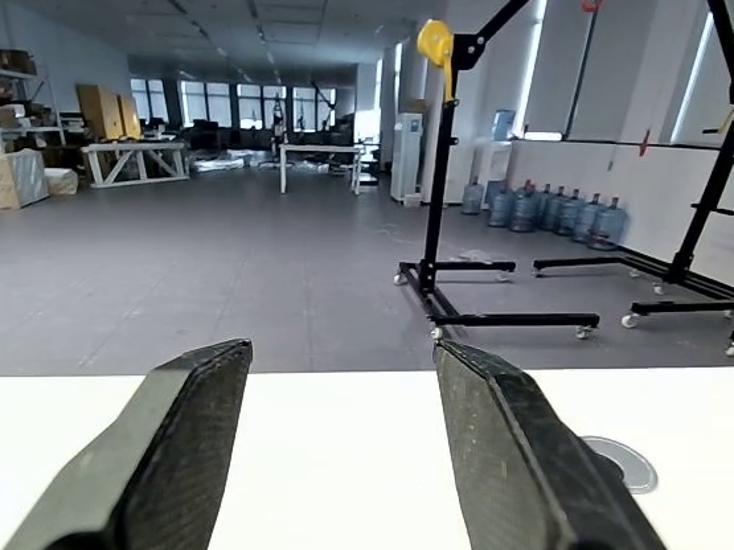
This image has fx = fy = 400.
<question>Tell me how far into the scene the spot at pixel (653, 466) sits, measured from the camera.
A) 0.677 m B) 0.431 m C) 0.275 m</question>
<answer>C) 0.275 m</answer>
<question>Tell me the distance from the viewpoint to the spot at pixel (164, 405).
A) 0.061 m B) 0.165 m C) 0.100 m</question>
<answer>A) 0.061 m</answer>
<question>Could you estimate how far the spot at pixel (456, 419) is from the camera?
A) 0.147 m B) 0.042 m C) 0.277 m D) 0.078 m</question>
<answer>D) 0.078 m</answer>
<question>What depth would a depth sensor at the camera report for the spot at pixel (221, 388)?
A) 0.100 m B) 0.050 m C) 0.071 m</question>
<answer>C) 0.071 m</answer>
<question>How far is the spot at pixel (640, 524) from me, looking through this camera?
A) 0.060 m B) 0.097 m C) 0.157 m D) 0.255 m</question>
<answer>A) 0.060 m</answer>
